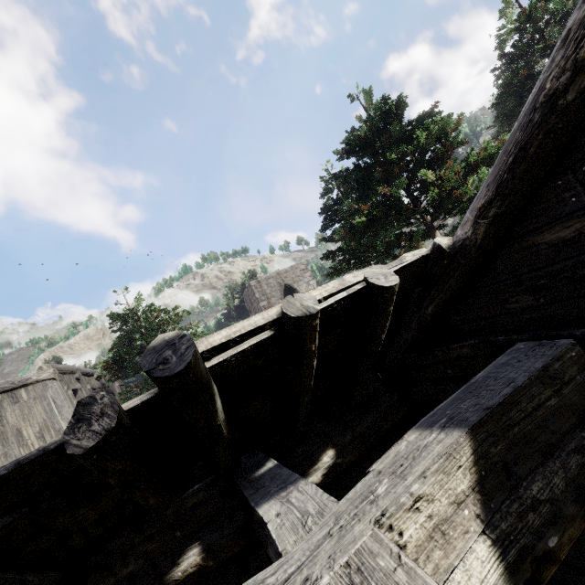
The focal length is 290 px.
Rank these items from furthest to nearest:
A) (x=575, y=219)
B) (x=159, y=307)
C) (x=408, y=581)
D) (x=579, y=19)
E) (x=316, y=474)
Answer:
(x=159, y=307)
(x=316, y=474)
(x=575, y=219)
(x=579, y=19)
(x=408, y=581)

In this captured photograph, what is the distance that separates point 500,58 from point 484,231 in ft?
55.7

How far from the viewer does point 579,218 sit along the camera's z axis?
6.89 ft

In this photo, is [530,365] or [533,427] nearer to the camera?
[533,427]

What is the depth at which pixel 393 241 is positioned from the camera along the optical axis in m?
11.0

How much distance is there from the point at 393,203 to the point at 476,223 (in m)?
6.65

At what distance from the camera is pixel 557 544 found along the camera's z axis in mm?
1550

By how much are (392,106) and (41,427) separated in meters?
14.6

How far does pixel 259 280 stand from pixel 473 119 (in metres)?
84.9

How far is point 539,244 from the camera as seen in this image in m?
2.35

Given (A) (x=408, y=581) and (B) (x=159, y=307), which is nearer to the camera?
(A) (x=408, y=581)

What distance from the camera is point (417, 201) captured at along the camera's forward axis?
9.59 meters

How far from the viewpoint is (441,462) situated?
1.50 m

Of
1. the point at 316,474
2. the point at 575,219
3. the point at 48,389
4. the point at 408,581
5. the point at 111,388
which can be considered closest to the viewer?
the point at 408,581

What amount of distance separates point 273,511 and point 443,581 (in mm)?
956

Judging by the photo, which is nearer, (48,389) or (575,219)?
(575,219)

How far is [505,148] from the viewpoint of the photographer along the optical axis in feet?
7.49

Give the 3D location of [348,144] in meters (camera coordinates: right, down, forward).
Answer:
(1.79, -4.71, 9.33)

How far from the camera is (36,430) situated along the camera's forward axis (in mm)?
9406

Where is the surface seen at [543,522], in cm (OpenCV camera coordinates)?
(133, 122, 155)

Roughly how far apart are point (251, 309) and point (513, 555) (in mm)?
27840

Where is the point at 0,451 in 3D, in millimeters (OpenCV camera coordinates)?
(-9002, 4888, 9016)

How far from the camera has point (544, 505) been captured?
1593mm
